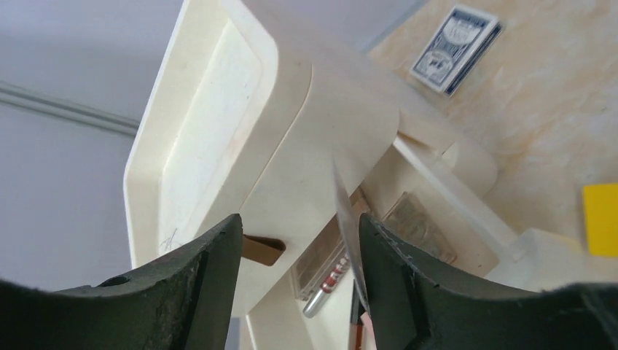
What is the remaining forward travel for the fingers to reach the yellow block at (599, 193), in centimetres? 5.2 cm
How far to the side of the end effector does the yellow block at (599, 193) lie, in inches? 8.2 in right
